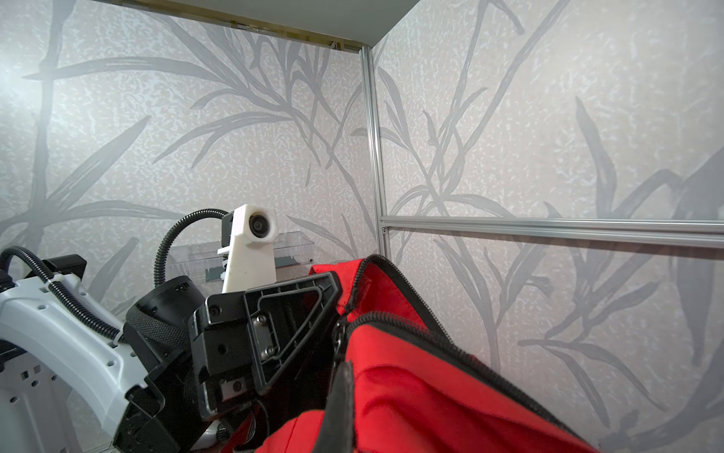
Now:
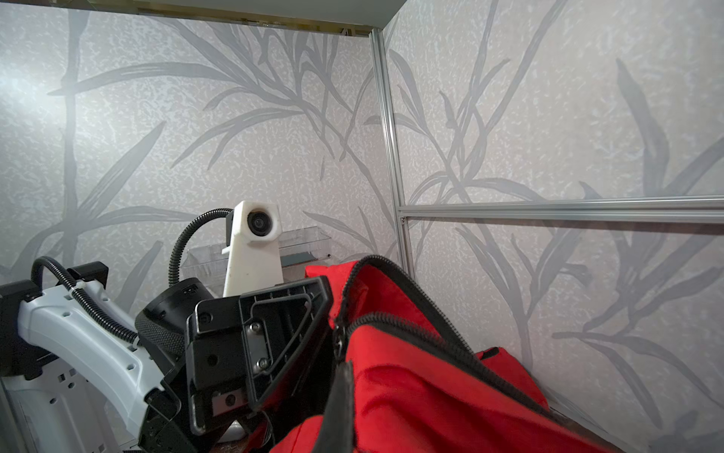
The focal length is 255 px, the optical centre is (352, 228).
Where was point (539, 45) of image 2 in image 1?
[512, 78]
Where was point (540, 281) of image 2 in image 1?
[508, 291]
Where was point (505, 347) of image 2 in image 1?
[476, 354]
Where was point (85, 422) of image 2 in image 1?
[48, 424]
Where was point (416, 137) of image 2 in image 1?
[400, 152]
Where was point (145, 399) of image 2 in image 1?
[126, 396]
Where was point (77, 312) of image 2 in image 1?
[54, 305]
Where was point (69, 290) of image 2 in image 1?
[45, 282]
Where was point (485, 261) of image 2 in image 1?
[459, 272]
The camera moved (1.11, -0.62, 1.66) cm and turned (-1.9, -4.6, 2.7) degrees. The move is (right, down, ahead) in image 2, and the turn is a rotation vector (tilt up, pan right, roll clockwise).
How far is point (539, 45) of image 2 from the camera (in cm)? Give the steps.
In image 1: (512, 78)
Lens distortion: small, but non-square pixels can throw off triangulation
Depth ≈ 46.0 cm
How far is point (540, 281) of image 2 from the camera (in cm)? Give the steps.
In image 1: (508, 291)
Lens distortion: small
Corrected for the turn = (508, 291) rotated by (1.9, 4.6, -2.7) degrees = (539, 277)
Shift in y = 277 − 281 = -4 px, too small to triangulate
Depth ≈ 53.8 cm
